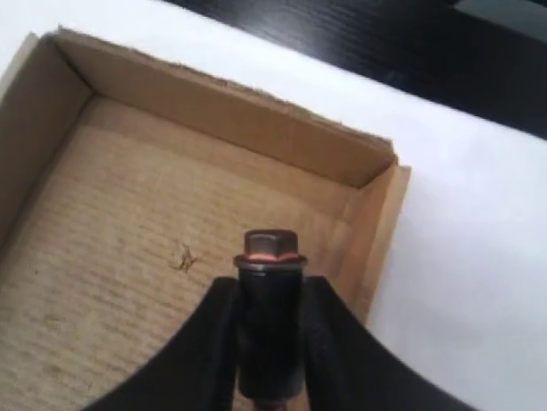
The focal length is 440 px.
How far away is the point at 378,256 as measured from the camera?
162 millimetres

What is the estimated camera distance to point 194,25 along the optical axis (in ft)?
0.750

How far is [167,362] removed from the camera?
7.8cm

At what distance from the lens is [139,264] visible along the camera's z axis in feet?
0.650

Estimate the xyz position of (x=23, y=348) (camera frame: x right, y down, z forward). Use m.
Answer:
(-0.106, 0.061, 0.190)

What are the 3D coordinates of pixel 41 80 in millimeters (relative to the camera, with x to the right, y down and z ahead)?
(-100, -54, 189)

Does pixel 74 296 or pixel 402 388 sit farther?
pixel 74 296

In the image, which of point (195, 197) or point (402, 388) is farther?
point (195, 197)

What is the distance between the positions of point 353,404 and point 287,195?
0.142 m

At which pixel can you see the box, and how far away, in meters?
(252, 128), 0.191 meters

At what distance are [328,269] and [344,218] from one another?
24 millimetres

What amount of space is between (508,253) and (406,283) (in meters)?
0.047

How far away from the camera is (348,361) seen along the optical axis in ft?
0.259

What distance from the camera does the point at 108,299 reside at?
0.639 ft

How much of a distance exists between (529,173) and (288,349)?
15.6 centimetres

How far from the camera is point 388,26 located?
0.228m

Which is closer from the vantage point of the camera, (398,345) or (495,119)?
(398,345)

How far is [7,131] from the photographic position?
7.17 inches
